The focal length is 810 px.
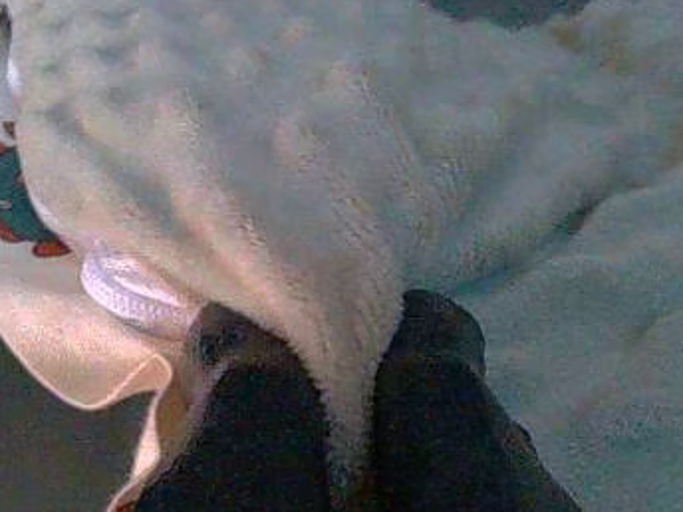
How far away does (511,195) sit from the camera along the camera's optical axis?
120mm

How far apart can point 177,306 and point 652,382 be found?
0.059m

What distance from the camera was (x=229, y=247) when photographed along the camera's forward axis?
0.282ft

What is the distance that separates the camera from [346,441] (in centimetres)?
7.4

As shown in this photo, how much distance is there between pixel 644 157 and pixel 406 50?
0.045m

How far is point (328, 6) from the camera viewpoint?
0.153 metres

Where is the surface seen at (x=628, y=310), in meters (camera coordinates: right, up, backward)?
(0.038, -0.007, -0.112)

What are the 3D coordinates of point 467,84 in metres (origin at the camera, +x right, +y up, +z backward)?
(0.020, 0.028, -0.136)

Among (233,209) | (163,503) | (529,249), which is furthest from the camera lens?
(529,249)

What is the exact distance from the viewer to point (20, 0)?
0.171 meters

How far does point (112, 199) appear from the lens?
0.342 feet

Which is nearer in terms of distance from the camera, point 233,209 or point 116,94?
point 233,209

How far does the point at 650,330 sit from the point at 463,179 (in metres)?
0.032

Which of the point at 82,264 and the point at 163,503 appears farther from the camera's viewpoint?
the point at 82,264

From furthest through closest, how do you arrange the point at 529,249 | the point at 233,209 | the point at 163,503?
the point at 529,249, the point at 233,209, the point at 163,503

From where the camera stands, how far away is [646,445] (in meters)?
0.094

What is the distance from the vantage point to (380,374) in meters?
0.075

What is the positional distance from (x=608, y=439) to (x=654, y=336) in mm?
20

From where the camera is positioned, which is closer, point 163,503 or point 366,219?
point 163,503

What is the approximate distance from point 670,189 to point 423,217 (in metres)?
0.053

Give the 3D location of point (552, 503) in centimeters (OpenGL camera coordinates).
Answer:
(1.7, -2.0, -6.4)

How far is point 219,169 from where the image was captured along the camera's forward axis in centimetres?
9.6

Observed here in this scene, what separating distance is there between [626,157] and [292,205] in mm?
74
